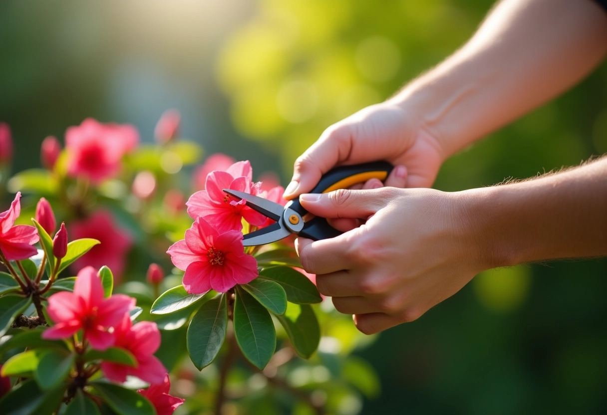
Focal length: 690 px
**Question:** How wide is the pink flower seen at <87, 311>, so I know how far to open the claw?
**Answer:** 1.7 inches

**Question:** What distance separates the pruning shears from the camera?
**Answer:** 18.0 inches

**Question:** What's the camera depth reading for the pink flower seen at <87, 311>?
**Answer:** 14.2 inches

